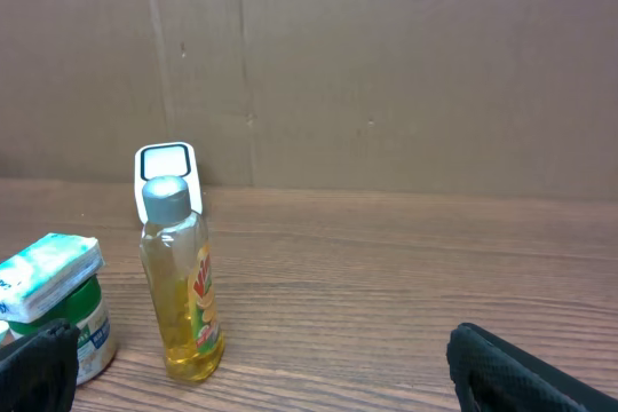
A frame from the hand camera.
[request] Does the bottle measure less than 7.2 cm from side to side?
[reply] yes
